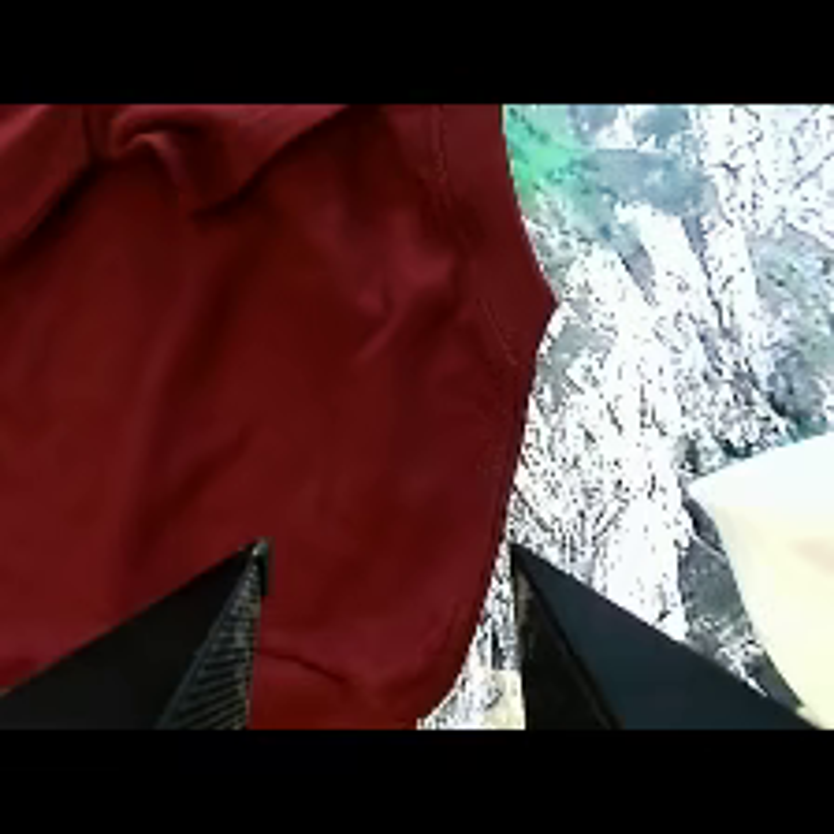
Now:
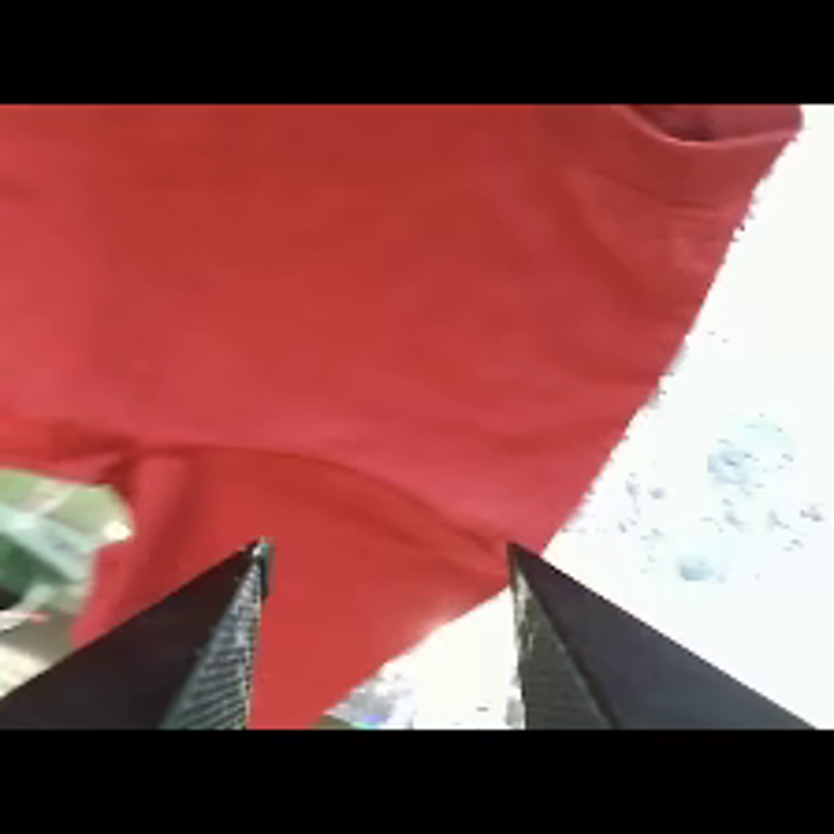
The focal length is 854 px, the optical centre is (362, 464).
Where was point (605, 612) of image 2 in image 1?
on the gripper
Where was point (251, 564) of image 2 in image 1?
on the gripper
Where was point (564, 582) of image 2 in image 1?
on the gripper
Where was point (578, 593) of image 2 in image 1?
on the gripper
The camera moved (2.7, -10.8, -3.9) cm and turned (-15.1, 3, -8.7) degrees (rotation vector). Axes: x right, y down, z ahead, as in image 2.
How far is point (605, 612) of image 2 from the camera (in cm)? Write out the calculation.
In image 1: it moves with the camera, so can't triangulate
Depth by eye ~ 13.2 cm
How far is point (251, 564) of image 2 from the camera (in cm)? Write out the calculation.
In image 1: it moves with the camera, so can't triangulate
Depth by eye ~ 15.2 cm
